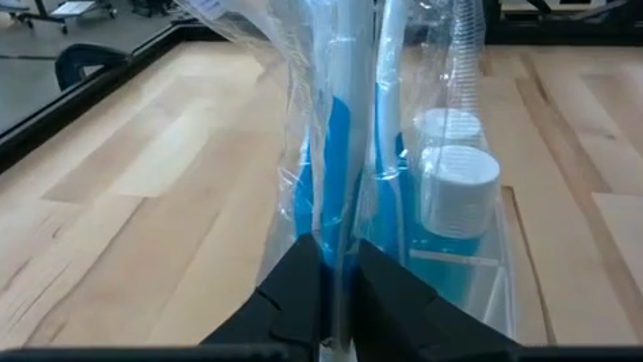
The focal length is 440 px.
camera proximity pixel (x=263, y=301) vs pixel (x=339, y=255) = pixel (x=263, y=301)
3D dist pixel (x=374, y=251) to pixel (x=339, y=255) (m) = 0.009
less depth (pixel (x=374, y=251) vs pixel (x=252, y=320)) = pixel (x=252, y=320)
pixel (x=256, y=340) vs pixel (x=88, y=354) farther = pixel (x=256, y=340)
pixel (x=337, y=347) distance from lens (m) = 0.093
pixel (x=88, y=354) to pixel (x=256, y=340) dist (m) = 0.028
